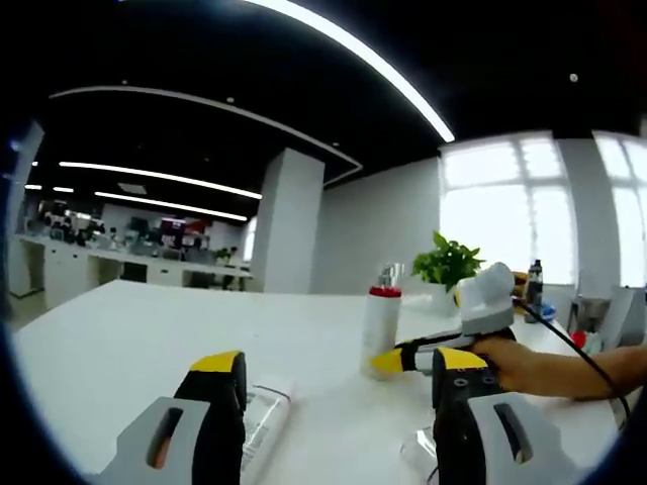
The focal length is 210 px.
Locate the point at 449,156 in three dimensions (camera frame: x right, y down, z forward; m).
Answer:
(1.529, -1.319, 2.325)

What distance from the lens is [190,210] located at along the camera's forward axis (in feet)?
13.547

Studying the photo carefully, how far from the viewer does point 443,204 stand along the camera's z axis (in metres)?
2.353

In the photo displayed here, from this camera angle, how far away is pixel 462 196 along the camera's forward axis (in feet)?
7.142

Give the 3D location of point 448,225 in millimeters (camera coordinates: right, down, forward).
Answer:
(1370, -356, 2296)

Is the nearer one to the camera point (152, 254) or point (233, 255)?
point (152, 254)

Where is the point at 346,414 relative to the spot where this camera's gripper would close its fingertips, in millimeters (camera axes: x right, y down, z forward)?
(15, 111, 49)

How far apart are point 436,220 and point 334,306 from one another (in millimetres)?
2077

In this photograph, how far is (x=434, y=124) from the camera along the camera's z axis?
1.794 m

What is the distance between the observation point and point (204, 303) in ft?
1.816

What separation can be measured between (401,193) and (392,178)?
333 mm

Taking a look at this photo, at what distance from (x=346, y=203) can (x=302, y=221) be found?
3.568 feet

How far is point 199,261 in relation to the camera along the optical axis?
320.5 cm

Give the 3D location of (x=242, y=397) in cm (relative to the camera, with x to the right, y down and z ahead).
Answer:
(-4.3, 6.7, 7.8)

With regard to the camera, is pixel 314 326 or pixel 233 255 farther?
pixel 233 255

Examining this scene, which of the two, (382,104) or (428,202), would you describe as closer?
(382,104)

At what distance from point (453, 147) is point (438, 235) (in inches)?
82.72

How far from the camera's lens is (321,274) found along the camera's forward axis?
3.959 metres

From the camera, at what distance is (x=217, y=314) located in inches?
18.58

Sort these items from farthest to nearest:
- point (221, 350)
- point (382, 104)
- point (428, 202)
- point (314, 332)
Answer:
point (428, 202) > point (382, 104) > point (314, 332) > point (221, 350)

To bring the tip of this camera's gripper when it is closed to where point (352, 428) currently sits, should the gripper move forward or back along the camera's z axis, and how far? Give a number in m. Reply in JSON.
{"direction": "forward", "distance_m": 0.025}

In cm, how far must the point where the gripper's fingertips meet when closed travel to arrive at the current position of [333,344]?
29.9

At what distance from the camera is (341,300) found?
1.032m

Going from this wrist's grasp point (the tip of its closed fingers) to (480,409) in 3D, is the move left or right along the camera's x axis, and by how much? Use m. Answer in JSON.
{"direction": "right", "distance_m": 0.053}

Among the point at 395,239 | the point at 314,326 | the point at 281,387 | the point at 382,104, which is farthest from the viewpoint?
the point at 395,239

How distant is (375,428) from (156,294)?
69.3 centimetres

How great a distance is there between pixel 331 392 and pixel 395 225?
111.47 inches
